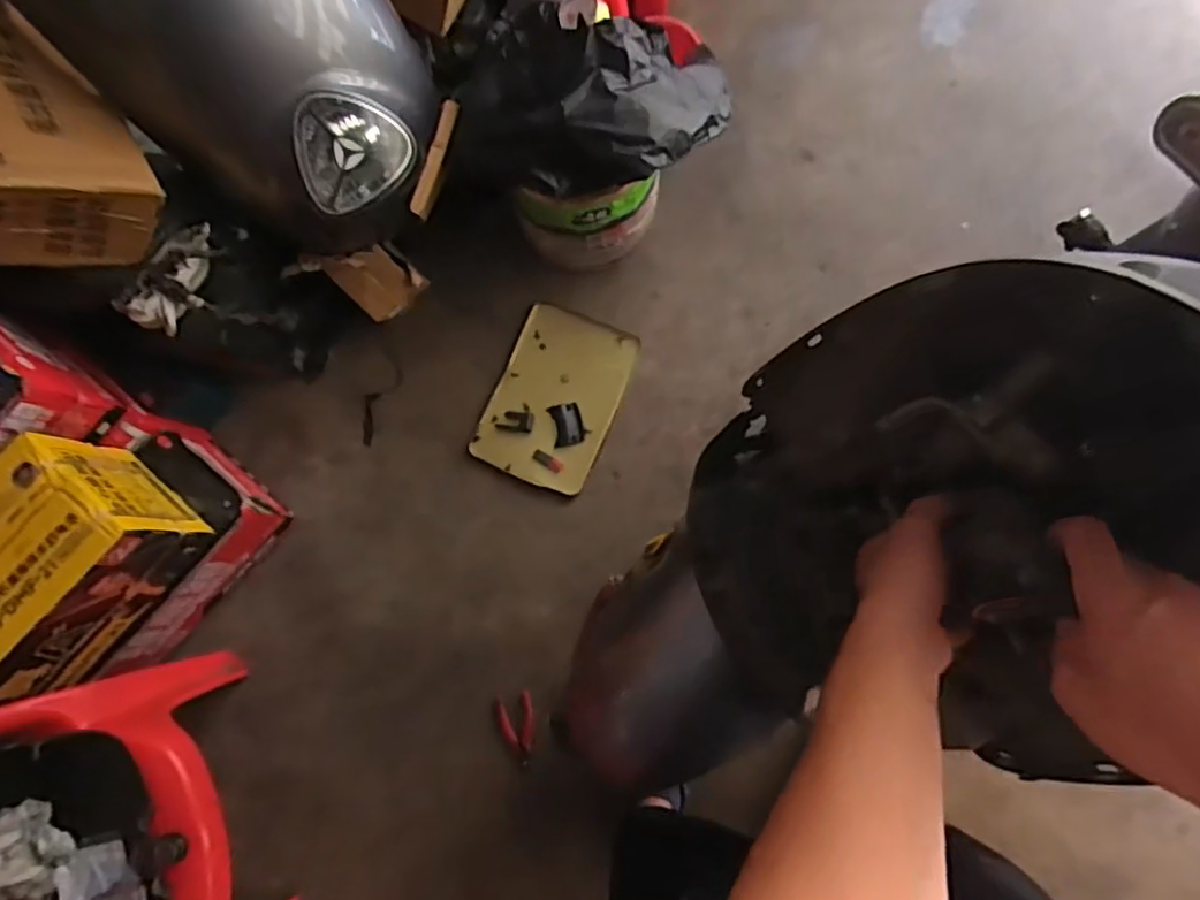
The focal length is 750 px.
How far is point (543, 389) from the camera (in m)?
1.266
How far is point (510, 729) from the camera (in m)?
1.232
